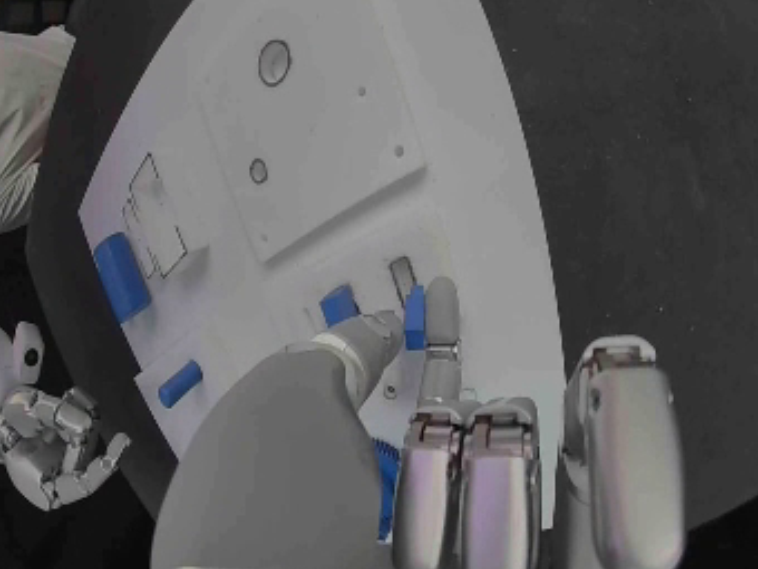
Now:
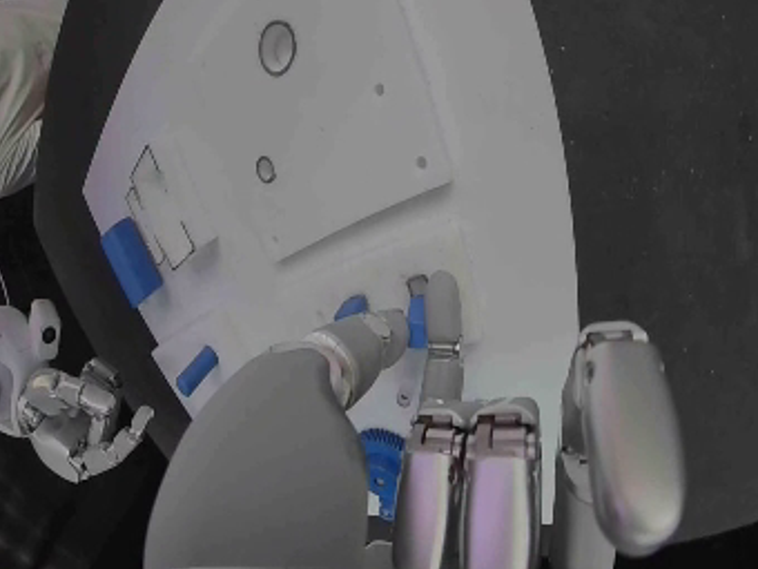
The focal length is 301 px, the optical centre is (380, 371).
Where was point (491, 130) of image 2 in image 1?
[459, 121]
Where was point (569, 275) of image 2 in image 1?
[540, 246]
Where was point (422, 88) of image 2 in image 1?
[398, 88]
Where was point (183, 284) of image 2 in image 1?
[172, 301]
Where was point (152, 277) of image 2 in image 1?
[141, 292]
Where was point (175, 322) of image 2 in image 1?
[160, 342]
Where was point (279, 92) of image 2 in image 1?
[274, 101]
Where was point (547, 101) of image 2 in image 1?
[505, 92]
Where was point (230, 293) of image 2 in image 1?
[218, 303]
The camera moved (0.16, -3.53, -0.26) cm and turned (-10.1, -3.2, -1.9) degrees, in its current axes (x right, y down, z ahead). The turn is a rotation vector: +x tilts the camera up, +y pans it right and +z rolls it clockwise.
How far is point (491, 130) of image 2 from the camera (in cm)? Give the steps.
In image 1: (459, 121)
Lens distortion: too large to triangulate
Estimated depth ~ 10.6 cm
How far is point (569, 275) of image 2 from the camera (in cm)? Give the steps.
In image 1: (540, 246)
Lens distortion: too large to triangulate
Estimated depth ~ 12.4 cm
